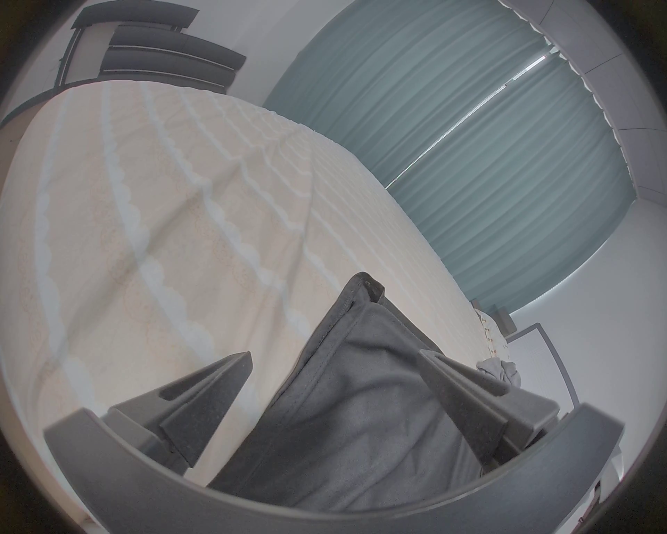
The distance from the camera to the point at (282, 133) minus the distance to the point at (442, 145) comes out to -737 mm.
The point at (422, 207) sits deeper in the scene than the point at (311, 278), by 1198 mm.
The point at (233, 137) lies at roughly 243 mm from the camera.
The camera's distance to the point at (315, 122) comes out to 1478 mm.
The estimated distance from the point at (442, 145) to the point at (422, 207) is 548 mm.
